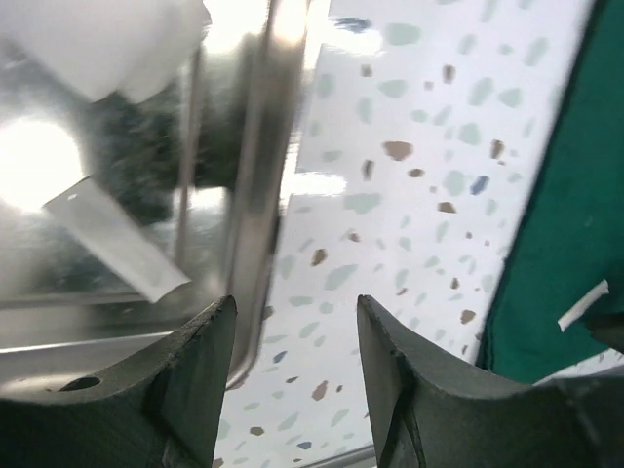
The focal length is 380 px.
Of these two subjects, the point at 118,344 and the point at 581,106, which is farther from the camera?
the point at 581,106

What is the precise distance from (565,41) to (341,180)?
0.567ft

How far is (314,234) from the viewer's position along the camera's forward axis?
0.226 metres

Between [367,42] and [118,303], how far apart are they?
181mm

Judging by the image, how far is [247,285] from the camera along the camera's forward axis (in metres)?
0.222

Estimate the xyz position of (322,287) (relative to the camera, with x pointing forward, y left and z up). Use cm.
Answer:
(24.7, -0.3, -3.2)

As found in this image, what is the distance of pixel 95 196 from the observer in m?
0.165

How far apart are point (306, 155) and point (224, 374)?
119 mm

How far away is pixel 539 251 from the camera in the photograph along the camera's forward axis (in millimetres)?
329

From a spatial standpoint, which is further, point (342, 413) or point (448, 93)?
point (342, 413)

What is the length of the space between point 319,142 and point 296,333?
129mm

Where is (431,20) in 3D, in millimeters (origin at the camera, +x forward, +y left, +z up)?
(196, -59, 112)

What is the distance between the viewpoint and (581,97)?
262mm

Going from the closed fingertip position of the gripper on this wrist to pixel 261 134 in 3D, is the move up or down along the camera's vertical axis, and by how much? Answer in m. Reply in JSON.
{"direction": "up", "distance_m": 0.074}

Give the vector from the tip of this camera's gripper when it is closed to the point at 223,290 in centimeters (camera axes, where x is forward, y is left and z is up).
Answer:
(6.7, 4.5, -0.5)

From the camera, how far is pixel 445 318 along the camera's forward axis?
1.055 feet

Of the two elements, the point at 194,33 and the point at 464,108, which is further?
the point at 464,108

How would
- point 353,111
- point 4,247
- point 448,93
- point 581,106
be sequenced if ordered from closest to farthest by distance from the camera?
point 4,247 < point 353,111 < point 448,93 < point 581,106

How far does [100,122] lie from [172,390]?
123 mm

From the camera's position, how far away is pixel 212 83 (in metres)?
0.165

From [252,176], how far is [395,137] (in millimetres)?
87

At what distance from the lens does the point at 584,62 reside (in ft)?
0.815

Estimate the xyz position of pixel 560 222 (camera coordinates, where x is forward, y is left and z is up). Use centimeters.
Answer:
(32.2, -20.7, 1.2)

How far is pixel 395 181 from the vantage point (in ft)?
0.765

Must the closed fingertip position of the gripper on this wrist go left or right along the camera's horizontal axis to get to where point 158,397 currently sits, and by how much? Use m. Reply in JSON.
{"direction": "left", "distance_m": 0.022}

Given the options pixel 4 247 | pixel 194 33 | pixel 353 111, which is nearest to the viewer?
pixel 194 33

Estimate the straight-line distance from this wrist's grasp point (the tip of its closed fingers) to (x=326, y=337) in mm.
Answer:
132
